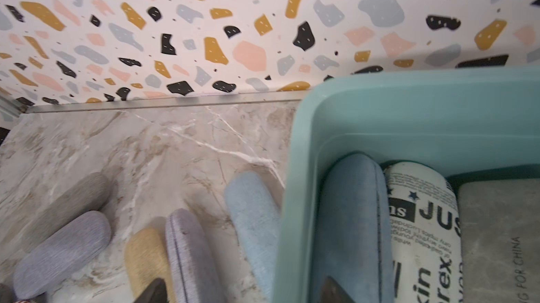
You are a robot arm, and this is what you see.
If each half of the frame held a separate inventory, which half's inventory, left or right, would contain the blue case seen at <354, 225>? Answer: right
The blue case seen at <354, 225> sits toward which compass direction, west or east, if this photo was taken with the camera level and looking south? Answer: west
